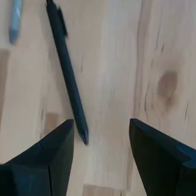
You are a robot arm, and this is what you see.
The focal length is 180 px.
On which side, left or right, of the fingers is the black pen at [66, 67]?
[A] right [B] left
[B]
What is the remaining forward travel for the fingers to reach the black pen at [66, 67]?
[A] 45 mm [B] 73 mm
[B]
